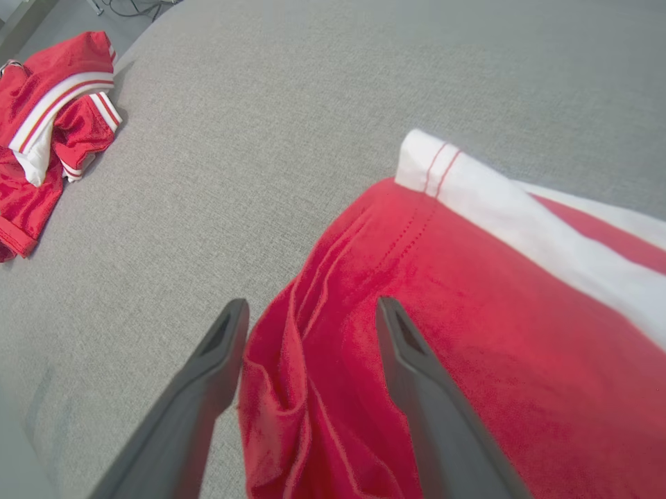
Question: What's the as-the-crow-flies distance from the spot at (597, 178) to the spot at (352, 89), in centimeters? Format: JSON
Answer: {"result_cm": 15.2}

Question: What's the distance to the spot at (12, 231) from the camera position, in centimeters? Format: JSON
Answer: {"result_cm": 31.3}

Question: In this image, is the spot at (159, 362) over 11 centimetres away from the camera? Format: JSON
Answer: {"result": true}

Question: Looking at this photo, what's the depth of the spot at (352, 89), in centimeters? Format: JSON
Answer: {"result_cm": 24.0}

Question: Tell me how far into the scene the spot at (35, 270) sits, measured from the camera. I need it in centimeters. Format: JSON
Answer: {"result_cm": 30.1}

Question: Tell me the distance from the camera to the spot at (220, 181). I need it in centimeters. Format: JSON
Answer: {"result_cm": 24.3}

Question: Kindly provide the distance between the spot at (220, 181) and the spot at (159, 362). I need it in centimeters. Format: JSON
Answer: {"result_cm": 13.0}

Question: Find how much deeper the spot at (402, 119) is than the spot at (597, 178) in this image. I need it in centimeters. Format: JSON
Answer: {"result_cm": 4.9}

